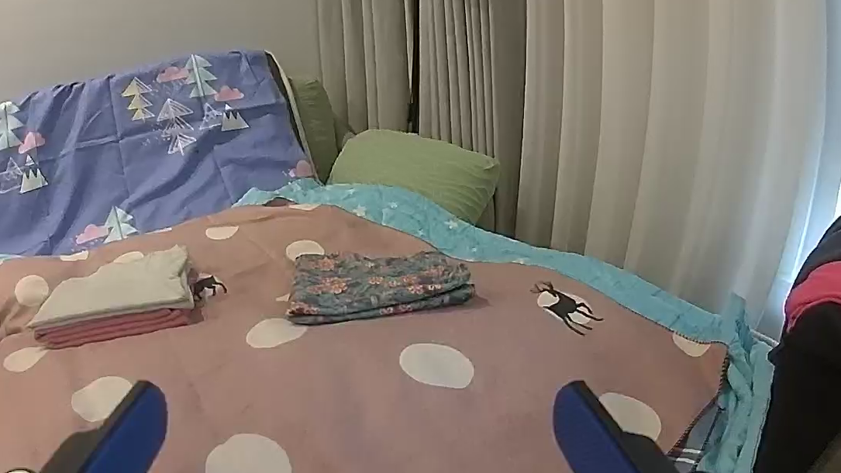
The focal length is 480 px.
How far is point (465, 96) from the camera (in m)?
1.150
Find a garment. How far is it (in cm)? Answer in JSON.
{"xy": [338, 285], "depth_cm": 58.6}
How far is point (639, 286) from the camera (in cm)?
58.5
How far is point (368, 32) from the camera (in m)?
1.420
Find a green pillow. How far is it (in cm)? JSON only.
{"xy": [454, 177], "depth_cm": 101.9}
